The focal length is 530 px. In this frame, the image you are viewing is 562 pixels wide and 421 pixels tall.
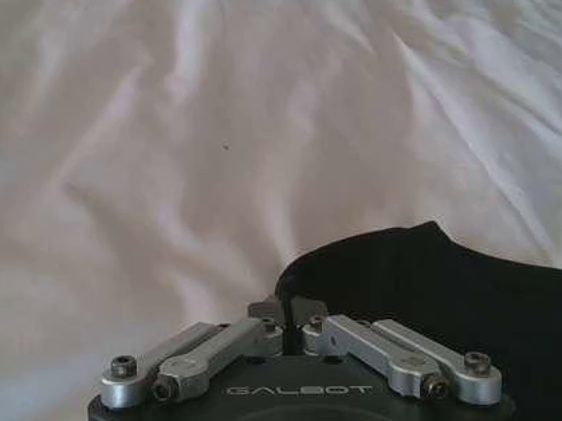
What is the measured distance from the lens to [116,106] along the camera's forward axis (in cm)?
31.4

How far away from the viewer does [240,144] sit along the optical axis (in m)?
0.323

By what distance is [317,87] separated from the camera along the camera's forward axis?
40.0cm

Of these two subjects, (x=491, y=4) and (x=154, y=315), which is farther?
(x=491, y=4)

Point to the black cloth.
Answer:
[521, 318]

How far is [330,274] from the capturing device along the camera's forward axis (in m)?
0.262

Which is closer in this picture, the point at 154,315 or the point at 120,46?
the point at 154,315

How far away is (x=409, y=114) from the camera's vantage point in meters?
0.416

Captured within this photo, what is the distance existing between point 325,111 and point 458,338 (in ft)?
0.624

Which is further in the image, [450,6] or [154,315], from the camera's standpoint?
[450,6]

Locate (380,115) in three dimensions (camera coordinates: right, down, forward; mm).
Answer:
(75, -71, 401)

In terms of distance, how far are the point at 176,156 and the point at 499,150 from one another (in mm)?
239

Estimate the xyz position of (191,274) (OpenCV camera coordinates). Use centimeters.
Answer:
(-4.1, 2.9, 24.0)

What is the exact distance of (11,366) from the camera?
183mm

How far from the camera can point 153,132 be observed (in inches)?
12.02

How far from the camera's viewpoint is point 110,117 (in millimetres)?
304

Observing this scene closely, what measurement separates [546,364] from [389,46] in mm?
343

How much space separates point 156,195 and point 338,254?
0.098 m
